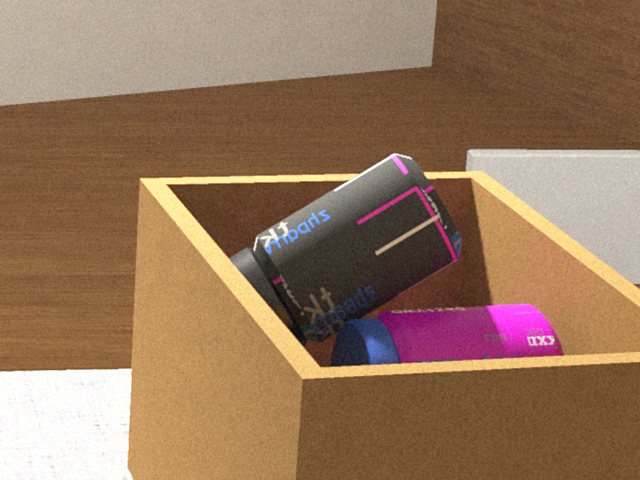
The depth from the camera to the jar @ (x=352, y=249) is 108.7 centimetres.
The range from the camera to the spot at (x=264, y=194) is 120.9 centimetres.
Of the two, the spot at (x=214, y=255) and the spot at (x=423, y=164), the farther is the spot at (x=423, y=164).
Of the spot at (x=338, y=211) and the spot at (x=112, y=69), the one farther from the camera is the spot at (x=112, y=69).
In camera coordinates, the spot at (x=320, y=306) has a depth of 109.0 centimetres.
